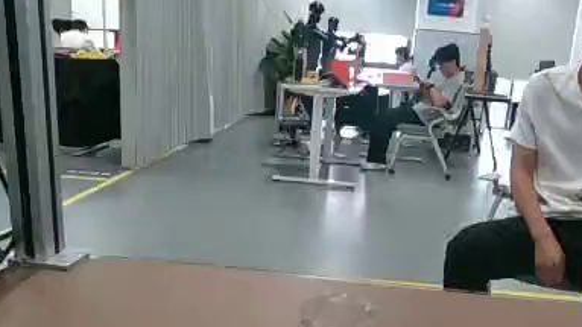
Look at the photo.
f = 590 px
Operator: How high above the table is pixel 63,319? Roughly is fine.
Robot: ~0 inches
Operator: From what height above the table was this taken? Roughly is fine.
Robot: ~10 inches
